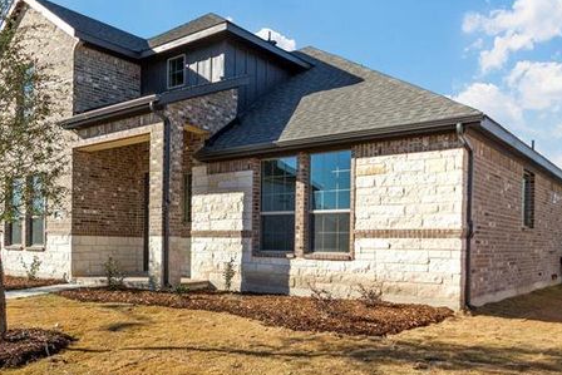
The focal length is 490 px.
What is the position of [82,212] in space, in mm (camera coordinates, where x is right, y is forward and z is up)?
(-5879, 13778, -709)

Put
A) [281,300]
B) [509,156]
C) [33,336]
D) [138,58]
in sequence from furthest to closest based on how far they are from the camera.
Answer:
[138,58] → [509,156] → [281,300] → [33,336]

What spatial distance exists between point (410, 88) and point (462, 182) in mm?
3387

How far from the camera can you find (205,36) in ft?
49.1

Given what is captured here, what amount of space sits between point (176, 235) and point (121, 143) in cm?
344

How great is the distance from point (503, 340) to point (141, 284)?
815 centimetres

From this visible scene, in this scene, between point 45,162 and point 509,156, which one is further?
point 509,156

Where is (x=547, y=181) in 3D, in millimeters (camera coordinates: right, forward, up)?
(7915, 16891, 67)

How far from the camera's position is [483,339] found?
26.2ft

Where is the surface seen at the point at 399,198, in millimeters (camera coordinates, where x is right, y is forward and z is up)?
(2364, 10896, -284)

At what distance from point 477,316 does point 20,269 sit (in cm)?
1300

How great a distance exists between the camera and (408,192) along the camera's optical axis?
1084 cm

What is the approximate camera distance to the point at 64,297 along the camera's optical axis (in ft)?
33.8

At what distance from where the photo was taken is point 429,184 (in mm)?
10647

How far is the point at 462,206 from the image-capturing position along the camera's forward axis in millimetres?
10249

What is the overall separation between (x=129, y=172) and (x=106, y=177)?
950 millimetres

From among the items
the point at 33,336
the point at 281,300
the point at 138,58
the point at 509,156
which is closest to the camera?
the point at 33,336

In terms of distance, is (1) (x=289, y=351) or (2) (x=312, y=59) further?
(2) (x=312, y=59)

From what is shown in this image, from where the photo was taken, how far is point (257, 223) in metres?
12.6

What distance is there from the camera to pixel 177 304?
386 inches

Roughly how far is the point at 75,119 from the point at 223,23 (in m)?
5.04

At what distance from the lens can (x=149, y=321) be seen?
8135 mm
